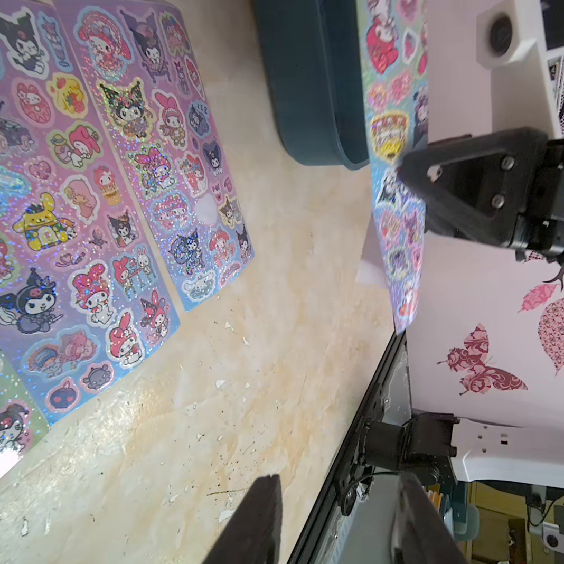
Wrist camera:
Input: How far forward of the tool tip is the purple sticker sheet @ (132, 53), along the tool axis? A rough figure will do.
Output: 17 cm forward.
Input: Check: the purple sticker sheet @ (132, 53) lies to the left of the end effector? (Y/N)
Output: Y
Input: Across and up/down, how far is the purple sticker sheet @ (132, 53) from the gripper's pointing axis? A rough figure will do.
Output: 11 cm left, then 11 cm up.
